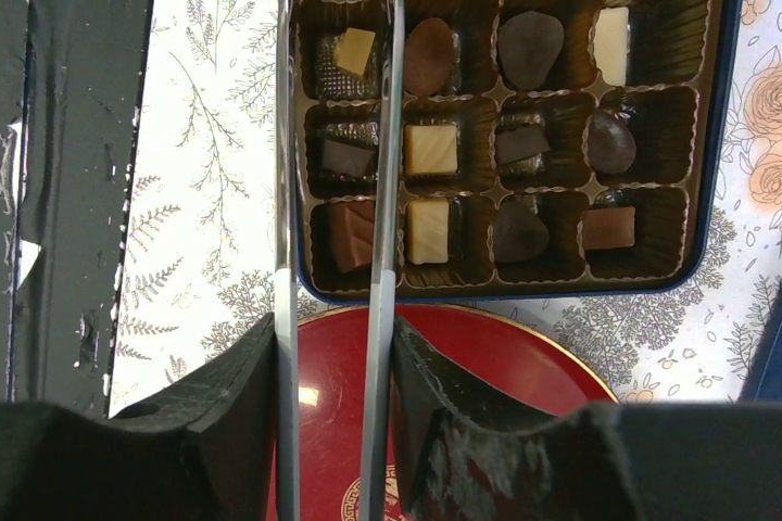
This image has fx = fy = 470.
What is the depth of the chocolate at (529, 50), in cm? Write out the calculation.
Real size ≈ 3.0 cm
Edges: (497, 50), (560, 50)
Apparent size = 560 − 497 = 63 px
Distance = focal length × real size ÷ apparent size = 470 × 3.0 ÷ 63 = 22.4 cm
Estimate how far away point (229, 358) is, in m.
0.103
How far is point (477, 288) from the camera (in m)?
0.219
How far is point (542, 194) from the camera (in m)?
0.236
